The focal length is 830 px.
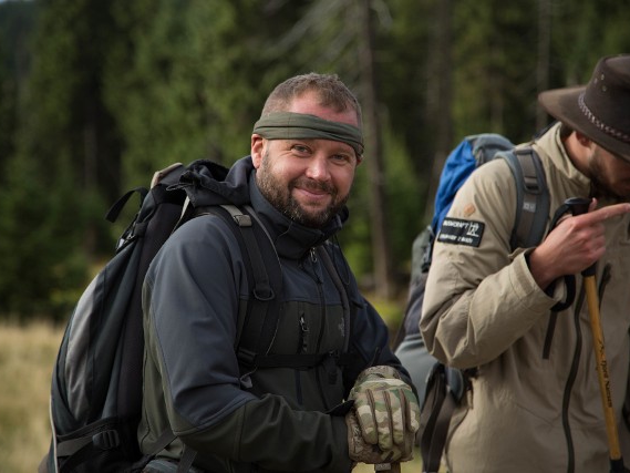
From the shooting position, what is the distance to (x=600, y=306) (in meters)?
3.18

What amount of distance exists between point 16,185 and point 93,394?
1573 cm

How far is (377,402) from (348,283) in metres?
0.54

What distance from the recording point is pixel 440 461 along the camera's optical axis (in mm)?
3304

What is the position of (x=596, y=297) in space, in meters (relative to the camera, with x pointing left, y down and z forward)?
(-1.03, 0.22, 3.02)

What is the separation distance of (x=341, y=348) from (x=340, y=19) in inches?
743

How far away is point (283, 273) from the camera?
2.43m

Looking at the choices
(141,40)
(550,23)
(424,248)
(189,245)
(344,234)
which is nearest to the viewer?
(189,245)

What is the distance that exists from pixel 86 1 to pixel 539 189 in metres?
39.4

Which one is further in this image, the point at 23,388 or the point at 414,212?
the point at 414,212

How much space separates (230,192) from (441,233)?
103 centimetres

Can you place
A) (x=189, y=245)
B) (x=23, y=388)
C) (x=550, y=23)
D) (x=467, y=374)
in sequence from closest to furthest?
(x=189, y=245) → (x=467, y=374) → (x=23, y=388) → (x=550, y=23)

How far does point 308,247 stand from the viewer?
2.53 meters

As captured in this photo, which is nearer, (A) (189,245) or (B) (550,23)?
(A) (189,245)

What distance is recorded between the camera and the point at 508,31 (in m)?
33.3

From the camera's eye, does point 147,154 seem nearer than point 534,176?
No

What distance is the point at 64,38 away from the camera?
3891 cm

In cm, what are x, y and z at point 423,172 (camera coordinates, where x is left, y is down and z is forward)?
(-477, -282, 3635)

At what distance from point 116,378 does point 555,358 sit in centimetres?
163

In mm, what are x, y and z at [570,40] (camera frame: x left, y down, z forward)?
(-9656, -7400, 31282)

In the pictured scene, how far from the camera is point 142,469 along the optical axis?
236 centimetres

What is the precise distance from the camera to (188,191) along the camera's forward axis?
2425 millimetres

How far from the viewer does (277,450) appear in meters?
2.18
